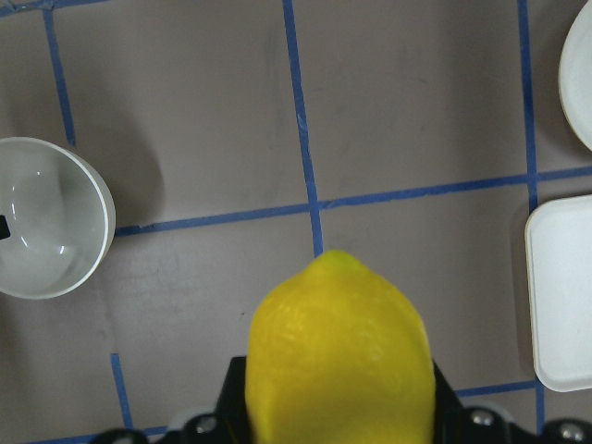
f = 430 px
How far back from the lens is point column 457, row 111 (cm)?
45.2 centimetres.
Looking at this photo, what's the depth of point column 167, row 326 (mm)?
487 millimetres.
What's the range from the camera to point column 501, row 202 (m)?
0.468 metres.
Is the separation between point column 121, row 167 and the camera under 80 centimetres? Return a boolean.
True
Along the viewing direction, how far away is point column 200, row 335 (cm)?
48.9 centimetres.
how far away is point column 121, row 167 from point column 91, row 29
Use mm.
142 millimetres.
